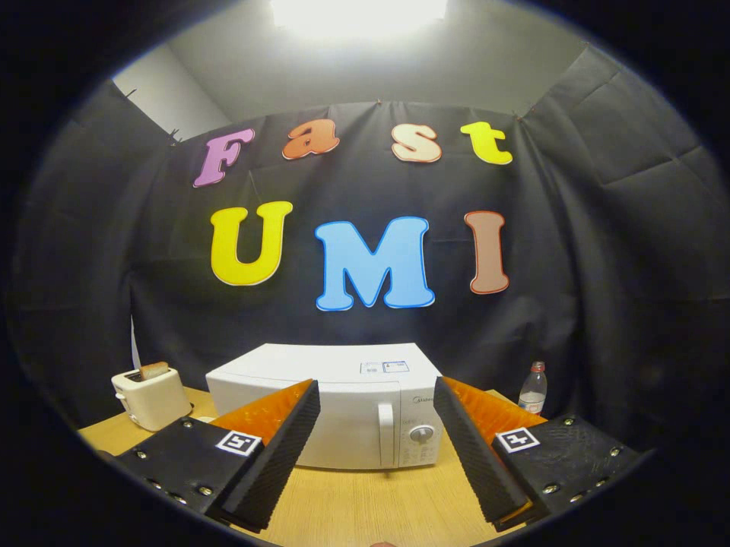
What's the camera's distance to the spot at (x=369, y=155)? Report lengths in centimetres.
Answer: about 76.1 cm
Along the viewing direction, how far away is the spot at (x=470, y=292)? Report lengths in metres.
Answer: about 0.672 m
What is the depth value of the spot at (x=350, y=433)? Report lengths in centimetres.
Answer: about 28.9 cm
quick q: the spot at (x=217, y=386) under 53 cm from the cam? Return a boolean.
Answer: true
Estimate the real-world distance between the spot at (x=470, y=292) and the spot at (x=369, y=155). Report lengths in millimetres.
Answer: about 608 mm
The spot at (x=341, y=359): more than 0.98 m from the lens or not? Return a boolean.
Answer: false
